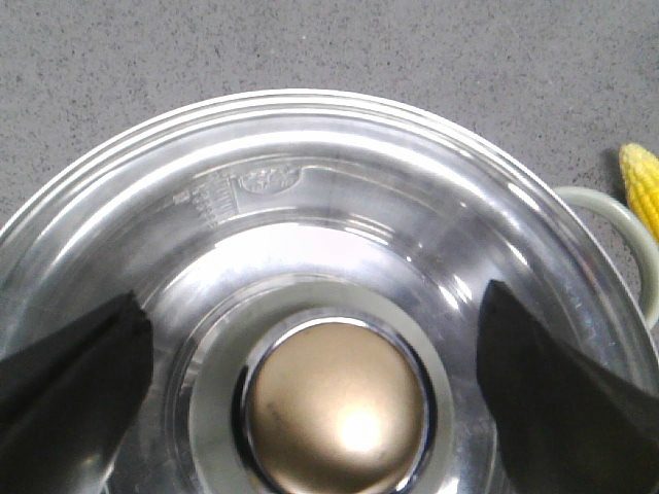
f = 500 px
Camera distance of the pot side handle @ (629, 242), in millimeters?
The camera is 222 mm from the pot side handle @ (629, 242).

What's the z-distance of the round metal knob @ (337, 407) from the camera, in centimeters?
Its depth is about 11.0 cm.

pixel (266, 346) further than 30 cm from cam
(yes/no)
no

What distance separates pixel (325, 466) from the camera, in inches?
I'd estimate 4.2 in.

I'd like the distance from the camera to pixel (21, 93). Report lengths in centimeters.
Pixel (21, 93) sits about 34.9 cm away.

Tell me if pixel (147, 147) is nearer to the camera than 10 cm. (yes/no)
no

